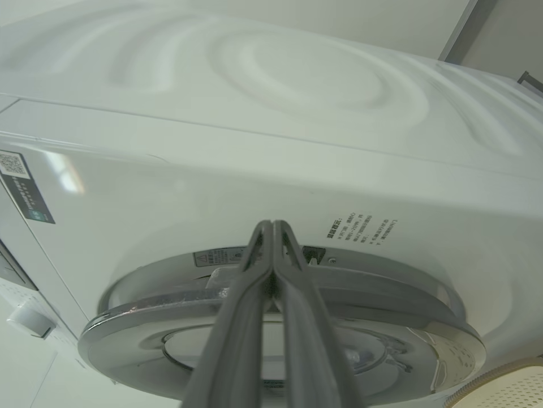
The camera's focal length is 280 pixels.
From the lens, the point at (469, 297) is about 22.5 cm away.
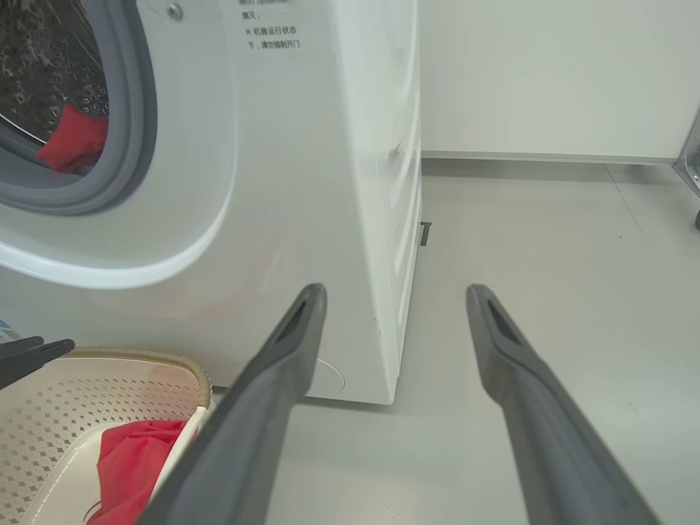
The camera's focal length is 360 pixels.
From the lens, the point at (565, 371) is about 43.0 cm away.
